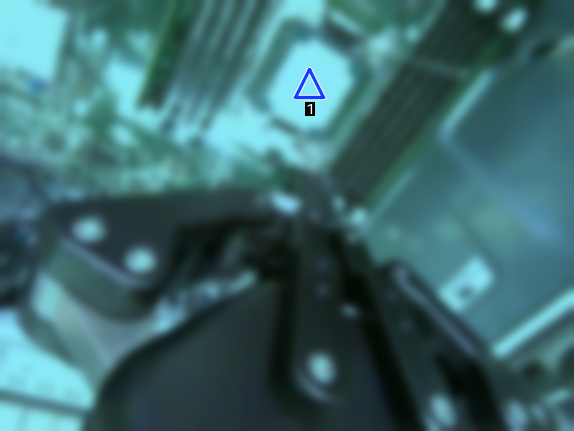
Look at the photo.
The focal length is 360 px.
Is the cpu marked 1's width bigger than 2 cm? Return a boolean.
True
